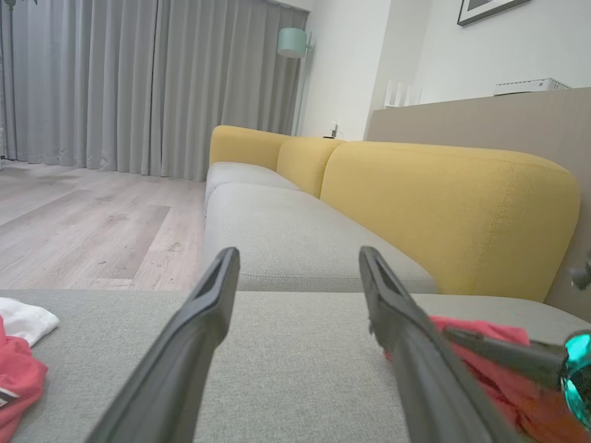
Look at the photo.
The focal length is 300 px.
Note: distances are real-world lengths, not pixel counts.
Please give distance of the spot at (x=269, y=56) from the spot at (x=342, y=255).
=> ~3.5 m
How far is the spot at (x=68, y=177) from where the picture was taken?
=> Around 2.7 m.
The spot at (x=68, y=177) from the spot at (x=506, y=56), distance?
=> It comes to 3.3 m.
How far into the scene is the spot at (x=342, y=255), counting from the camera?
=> 0.7 m or so.
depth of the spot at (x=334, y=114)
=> The spot at (x=334, y=114) sits about 2.5 m away.
